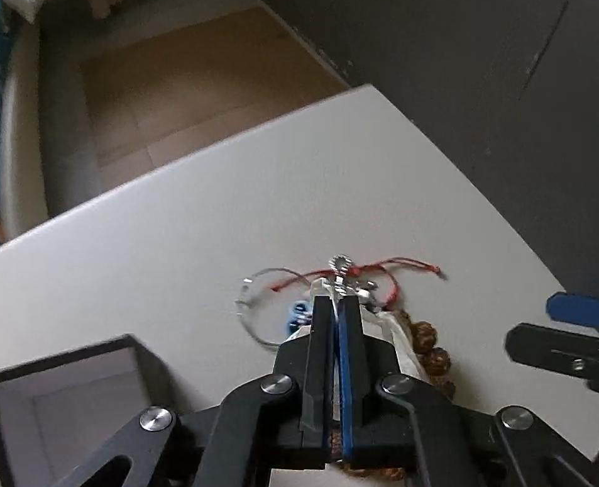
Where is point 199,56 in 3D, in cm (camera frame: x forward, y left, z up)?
(106.2, 31.8, 56.4)

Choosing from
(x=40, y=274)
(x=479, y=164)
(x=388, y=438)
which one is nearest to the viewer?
(x=388, y=438)

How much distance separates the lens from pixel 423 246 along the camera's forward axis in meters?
0.262

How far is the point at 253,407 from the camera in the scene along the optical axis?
74 millimetres

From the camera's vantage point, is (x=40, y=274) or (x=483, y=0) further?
(x=483, y=0)

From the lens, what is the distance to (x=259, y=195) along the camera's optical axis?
0.278 metres

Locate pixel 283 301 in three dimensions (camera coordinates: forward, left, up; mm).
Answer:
(242, 10, -36)

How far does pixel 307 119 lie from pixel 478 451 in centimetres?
29.4

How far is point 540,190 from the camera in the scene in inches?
23.48

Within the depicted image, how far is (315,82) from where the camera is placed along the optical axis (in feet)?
3.313

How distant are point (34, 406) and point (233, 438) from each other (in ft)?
0.683

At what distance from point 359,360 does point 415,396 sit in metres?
0.019

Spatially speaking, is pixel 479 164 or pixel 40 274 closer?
pixel 40 274

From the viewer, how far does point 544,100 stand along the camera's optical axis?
0.510 meters

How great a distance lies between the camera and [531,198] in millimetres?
625

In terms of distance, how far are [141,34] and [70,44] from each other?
11.30 inches

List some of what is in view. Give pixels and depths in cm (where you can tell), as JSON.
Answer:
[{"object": "white table", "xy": [178, 248], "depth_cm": 25.6}, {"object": "silver ring hoop", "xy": [255, 310]}, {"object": "open black jewelry box", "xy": [73, 406], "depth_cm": 19.4}, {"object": "red cord bracelet", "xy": [394, 263]}]

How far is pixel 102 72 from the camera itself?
1017 millimetres
